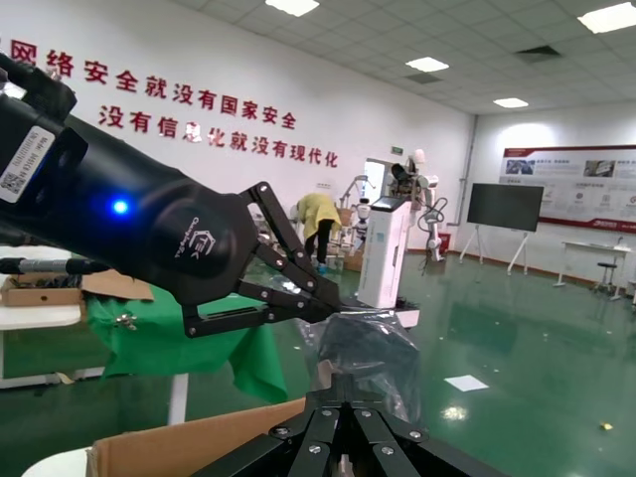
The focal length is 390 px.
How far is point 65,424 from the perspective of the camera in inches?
69.49

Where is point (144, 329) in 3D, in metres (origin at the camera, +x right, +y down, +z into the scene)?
(-0.553, 0.278, 1.221)

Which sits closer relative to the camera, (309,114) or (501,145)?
(309,114)

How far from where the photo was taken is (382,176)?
8.031 m

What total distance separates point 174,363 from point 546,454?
6.263ft

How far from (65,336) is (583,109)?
8.805 meters

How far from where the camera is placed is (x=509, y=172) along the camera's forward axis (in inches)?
318.88

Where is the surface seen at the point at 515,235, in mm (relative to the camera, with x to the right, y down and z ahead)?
(3898, -123, 7744)

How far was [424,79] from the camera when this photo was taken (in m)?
7.307

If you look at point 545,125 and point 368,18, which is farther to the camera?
point 545,125

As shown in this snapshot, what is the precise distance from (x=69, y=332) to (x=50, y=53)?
173.21 inches

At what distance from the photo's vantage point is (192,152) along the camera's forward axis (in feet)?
20.263

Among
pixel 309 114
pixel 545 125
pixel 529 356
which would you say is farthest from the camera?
pixel 545 125

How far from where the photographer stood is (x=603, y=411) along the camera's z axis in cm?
253.3

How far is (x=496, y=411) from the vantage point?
2354mm

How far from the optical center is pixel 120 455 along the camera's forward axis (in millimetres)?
420

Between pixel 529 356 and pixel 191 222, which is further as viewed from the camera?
pixel 529 356

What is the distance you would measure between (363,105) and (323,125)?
0.988 meters

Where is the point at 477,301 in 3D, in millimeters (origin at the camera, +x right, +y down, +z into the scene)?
(2105, 809, 5195)

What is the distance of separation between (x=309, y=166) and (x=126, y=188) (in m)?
7.086

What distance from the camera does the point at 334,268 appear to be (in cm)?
587.4

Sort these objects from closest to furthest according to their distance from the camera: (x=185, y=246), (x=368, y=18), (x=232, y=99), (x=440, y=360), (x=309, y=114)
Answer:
(x=185, y=246)
(x=440, y=360)
(x=368, y=18)
(x=232, y=99)
(x=309, y=114)

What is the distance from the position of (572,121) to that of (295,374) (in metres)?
7.671
